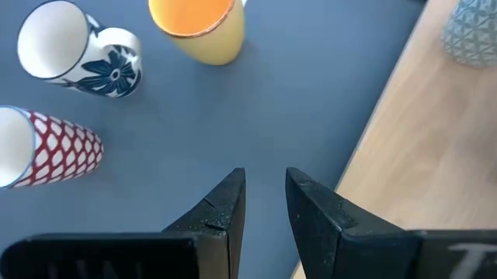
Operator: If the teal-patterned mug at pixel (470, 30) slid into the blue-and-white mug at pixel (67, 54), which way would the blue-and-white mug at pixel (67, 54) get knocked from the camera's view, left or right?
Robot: left
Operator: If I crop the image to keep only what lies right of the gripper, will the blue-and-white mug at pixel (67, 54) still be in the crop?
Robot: no
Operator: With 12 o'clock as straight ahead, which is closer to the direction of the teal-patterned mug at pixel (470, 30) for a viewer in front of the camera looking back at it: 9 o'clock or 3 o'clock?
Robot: 9 o'clock
